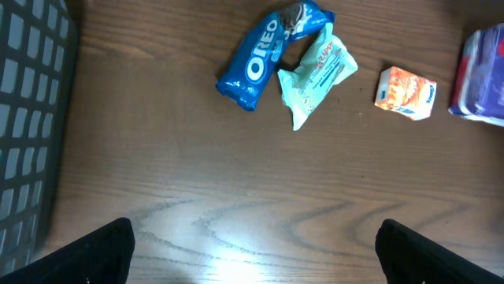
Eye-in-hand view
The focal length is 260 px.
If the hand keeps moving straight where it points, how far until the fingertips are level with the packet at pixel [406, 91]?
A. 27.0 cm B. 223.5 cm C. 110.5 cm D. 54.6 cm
A. 27.0 cm
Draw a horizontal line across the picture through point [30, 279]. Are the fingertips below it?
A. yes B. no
B. no
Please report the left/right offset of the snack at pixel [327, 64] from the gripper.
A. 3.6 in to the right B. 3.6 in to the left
A. 3.6 in to the right
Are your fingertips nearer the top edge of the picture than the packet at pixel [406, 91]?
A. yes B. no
B. no
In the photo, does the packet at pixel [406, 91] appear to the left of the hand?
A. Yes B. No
B. No
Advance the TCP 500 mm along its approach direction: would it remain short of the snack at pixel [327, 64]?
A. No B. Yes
A. No
